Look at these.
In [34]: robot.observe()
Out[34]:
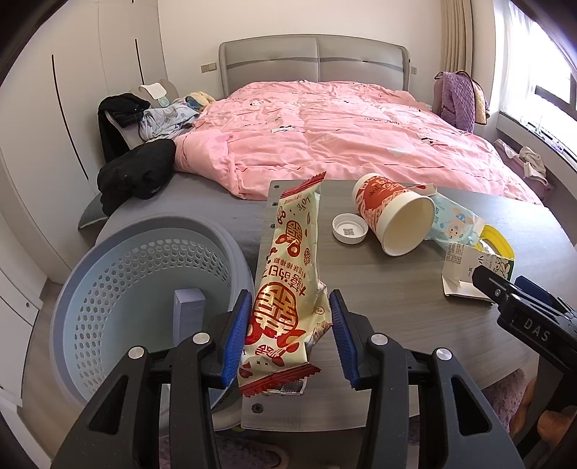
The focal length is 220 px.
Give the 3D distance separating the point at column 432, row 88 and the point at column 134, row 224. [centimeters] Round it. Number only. 286
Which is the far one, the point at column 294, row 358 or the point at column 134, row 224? point at column 134, row 224
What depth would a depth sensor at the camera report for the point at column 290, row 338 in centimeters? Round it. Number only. 10
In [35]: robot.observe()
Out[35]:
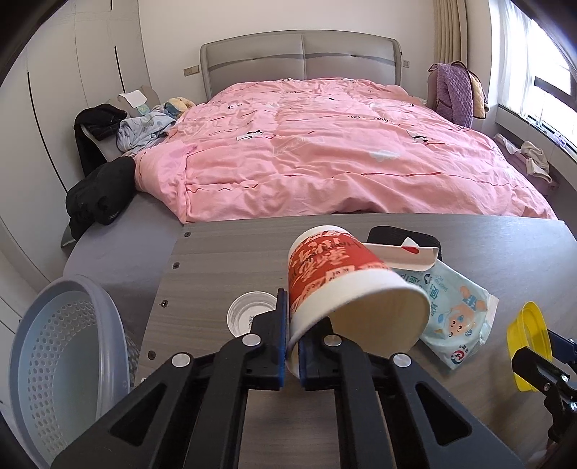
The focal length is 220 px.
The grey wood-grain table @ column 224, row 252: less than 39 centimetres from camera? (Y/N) Y
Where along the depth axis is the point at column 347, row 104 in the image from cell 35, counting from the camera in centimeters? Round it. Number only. 94
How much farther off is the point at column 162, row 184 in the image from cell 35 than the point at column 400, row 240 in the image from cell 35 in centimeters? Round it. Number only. 27
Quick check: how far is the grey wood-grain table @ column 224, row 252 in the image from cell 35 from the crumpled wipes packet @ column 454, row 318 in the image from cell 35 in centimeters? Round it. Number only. 20
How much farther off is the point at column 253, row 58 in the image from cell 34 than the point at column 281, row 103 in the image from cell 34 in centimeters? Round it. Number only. 37
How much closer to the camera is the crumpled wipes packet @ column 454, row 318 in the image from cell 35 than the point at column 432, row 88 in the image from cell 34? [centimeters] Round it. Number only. 151
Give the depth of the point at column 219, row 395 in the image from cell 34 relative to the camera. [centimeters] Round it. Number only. 12
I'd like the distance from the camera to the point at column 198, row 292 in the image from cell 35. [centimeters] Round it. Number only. 17
